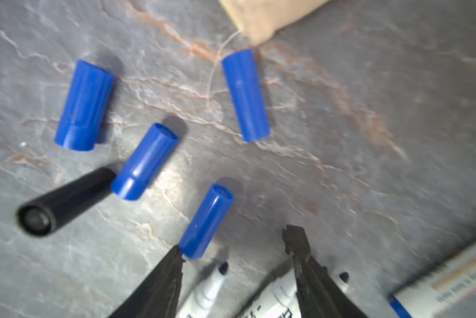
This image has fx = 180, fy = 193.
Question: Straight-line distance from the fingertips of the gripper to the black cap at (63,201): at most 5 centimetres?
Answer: No.

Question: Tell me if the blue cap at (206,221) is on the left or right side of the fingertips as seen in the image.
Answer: Left.

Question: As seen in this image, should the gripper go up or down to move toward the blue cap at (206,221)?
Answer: Up.

